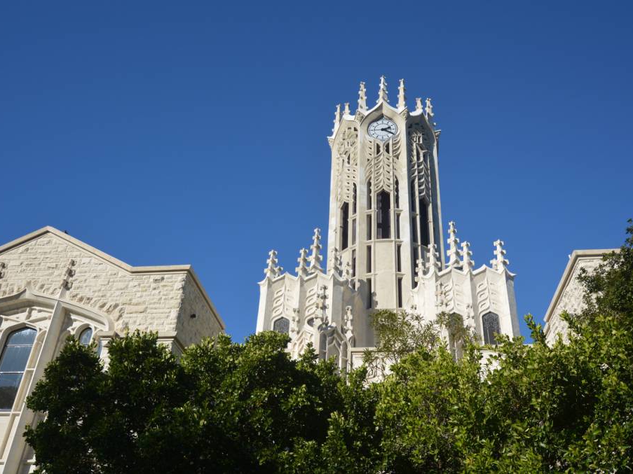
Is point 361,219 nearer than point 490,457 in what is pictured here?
No

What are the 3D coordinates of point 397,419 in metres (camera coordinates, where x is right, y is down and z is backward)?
(1.57, 3.55, -12.94)

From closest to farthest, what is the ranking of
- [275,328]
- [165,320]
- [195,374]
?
[195,374] < [165,320] < [275,328]

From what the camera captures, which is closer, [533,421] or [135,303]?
[533,421]

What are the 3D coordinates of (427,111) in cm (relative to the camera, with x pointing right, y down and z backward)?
(1052, -1184, -6273)

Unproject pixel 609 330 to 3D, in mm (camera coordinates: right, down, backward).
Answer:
(5569, 1772, -12688)

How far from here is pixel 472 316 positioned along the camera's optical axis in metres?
41.8

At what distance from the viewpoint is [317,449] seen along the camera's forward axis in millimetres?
11900

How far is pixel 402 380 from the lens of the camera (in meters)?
14.7

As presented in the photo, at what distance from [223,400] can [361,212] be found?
42.9 m

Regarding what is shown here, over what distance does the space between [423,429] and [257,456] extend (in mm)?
3124

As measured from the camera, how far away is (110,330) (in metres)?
15.6

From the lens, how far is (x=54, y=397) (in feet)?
40.1

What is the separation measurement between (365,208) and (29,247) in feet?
129

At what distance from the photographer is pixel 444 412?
13118 millimetres

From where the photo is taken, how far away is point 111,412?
12.1 m

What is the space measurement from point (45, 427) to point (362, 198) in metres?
44.8

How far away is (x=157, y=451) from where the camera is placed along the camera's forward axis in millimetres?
11327

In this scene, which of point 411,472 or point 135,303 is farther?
point 135,303

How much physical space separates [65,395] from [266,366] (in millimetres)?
3870

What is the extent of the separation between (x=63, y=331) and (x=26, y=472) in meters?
3.34

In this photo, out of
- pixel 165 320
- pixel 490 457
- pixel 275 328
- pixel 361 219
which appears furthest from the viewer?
pixel 361 219

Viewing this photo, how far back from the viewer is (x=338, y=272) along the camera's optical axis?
48155 millimetres
